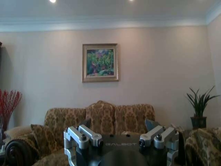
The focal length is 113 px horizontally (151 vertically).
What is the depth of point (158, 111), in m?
2.332
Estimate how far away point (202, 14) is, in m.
2.578
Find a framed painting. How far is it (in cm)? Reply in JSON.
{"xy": [100, 62], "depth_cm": 247.0}
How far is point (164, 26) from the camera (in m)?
2.626
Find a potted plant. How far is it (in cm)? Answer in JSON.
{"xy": [200, 105], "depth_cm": 214.7}
